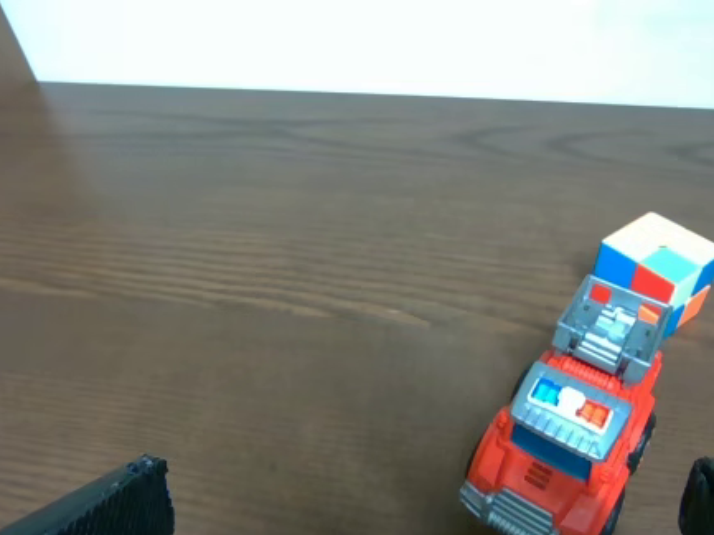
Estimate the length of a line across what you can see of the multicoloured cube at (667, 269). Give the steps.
Actual size ~ 6.2 cm
Opposite edges: (622, 229), (703, 300)
Size in pixels = sqrt((703 - 622)**2 + (300 - 229)**2) = 108 px
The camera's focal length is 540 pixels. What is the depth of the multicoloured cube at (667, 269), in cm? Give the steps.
Distance from the camera = focal length * actual size / size in pixels = 540 * 6.2 / 108 = 31.0 cm
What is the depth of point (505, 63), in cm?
55.9
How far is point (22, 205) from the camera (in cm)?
43.7
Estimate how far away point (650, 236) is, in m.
0.307
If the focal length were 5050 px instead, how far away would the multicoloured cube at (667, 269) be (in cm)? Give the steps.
Distance from the camera = focal length * actual size / size in pixels = 5050 * 6.2 / 108 = 289.9 cm
